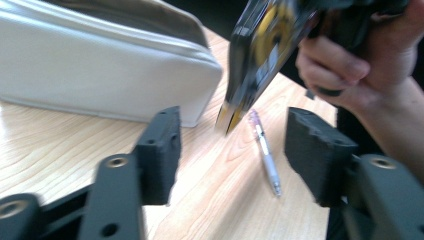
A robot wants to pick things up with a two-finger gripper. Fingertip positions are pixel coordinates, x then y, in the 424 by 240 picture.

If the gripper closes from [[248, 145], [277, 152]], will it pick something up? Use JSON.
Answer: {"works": true}

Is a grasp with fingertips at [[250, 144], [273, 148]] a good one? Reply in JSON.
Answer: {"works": true}

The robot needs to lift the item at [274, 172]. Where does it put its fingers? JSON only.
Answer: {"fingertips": [[251, 142], [271, 147]]}

